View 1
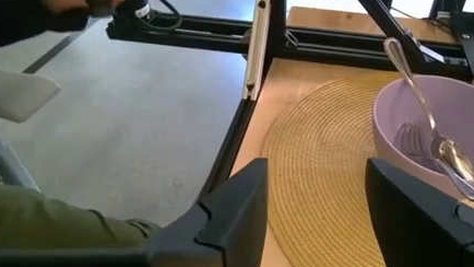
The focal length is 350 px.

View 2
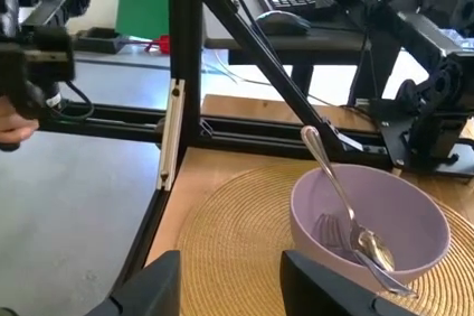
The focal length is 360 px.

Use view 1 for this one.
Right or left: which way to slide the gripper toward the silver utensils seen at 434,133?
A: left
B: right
B
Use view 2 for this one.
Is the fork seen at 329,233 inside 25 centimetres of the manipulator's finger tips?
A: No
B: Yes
A
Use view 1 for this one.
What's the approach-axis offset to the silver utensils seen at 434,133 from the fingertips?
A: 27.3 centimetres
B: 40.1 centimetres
A
